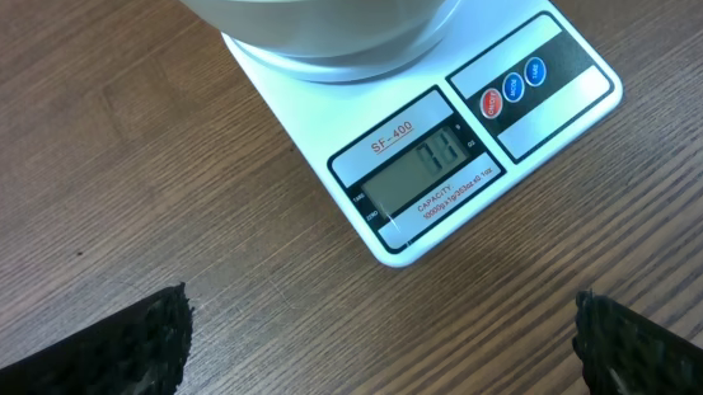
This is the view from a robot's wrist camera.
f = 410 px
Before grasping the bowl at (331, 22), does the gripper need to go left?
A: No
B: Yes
B
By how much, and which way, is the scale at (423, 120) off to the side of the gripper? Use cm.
Right by 1.5 centimeters
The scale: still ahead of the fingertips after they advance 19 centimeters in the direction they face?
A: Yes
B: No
B
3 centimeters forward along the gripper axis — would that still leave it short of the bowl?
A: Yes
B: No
A
